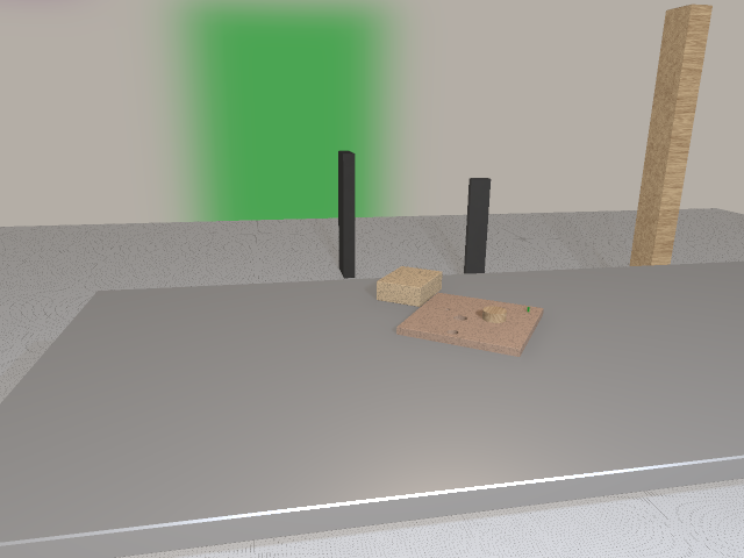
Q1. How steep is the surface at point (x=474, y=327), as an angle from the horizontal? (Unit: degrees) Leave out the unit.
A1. 0

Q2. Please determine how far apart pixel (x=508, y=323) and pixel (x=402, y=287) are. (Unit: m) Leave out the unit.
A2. 0.214

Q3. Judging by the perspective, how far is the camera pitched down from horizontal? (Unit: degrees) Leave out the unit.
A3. 17

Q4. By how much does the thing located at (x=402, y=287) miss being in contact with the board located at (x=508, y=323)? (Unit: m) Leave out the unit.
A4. 0.013

